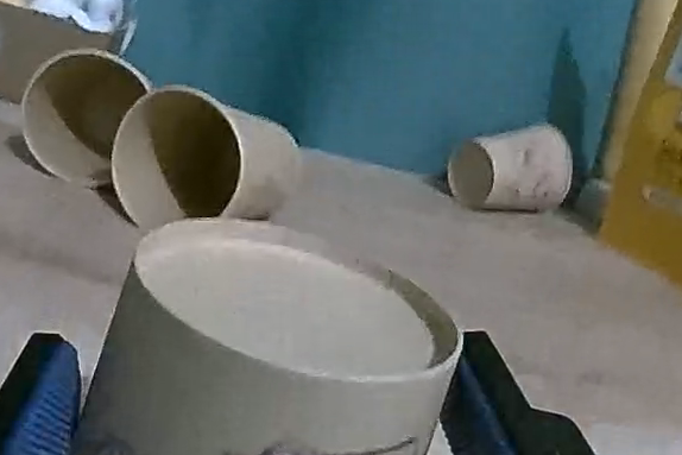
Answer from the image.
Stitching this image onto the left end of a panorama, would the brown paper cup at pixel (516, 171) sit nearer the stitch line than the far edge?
yes

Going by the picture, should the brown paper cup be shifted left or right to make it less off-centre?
left

